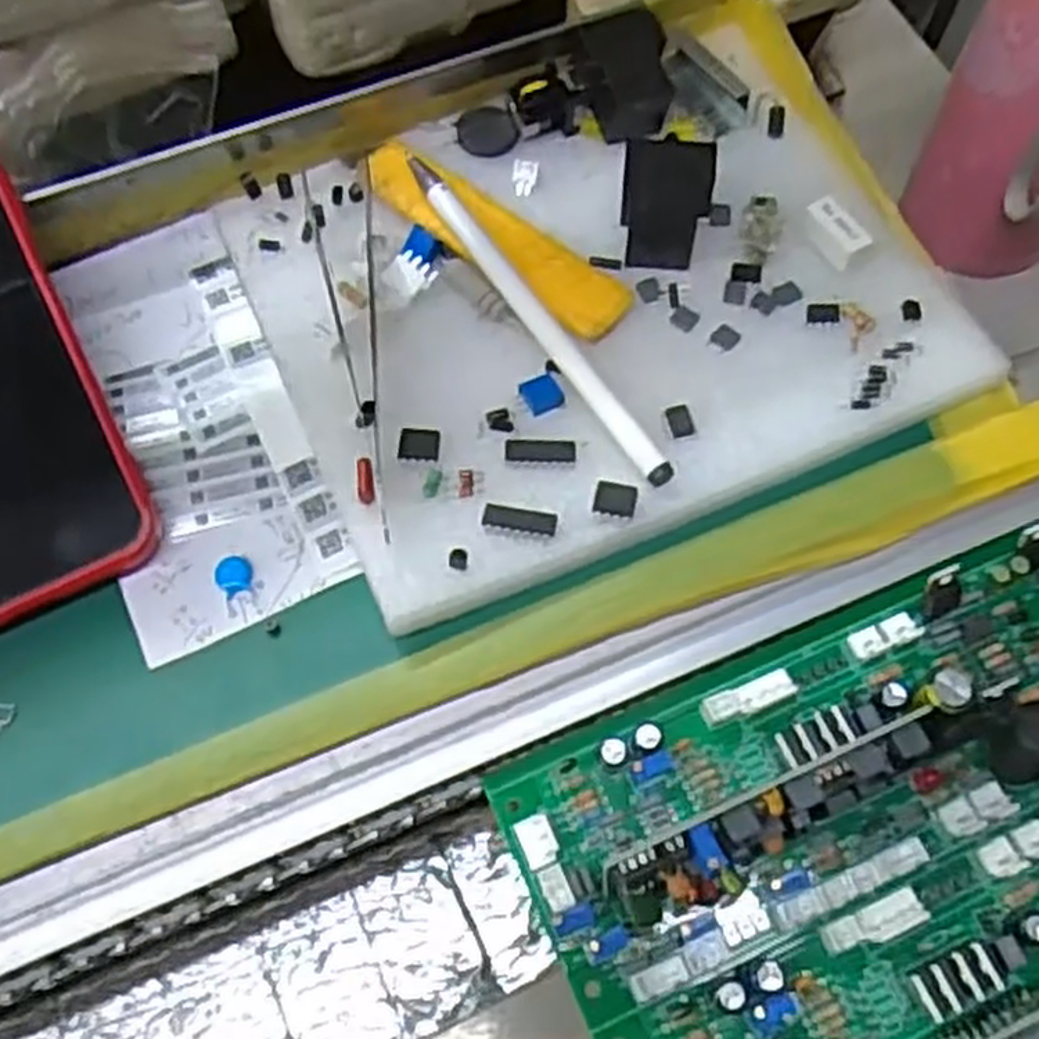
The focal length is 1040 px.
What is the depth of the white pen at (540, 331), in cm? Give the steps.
Edge pixels: (409, 157), (667, 483)
Physical span parallel to the image plane ≈ 11.8 cm
Span in pixels = √((667 - 409)² + (483 - 157)²) = 416 px
Depth = focal length × physical span / span in pixels = 1040 × 11.8 / 416 = 29.5 cm
